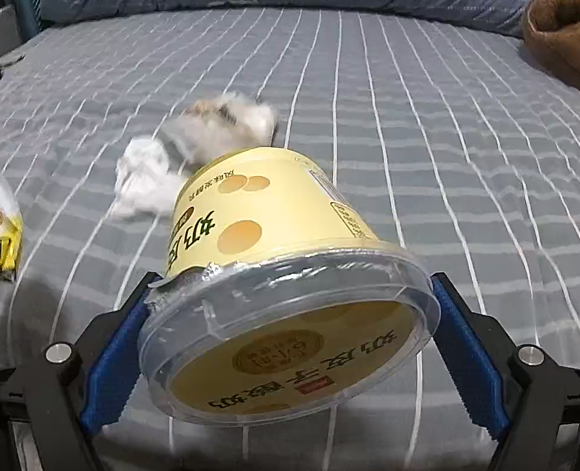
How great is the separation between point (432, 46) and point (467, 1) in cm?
26.4

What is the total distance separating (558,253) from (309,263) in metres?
0.291

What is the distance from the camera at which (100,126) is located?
399mm

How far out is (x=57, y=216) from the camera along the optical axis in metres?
0.284

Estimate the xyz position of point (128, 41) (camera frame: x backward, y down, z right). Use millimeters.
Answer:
(-683, -420, -368)

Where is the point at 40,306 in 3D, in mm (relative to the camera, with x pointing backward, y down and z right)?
(-227, 60, -185)

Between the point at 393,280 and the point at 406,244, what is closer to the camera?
the point at 393,280

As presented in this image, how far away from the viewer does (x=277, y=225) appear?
0.089 m

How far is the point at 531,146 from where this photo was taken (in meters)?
0.367

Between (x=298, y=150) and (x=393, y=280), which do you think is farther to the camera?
(x=298, y=150)

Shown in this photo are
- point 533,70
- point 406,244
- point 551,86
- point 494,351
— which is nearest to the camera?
point 494,351

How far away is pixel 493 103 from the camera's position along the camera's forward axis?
0.446 m

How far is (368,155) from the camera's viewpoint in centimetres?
35.4

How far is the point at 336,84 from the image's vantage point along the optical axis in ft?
1.572

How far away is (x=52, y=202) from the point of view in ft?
0.969

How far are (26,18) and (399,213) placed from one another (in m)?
1.213

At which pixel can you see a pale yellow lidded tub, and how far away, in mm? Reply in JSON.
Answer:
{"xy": [284, 272], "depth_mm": 75}

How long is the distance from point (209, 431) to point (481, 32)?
1.014 meters
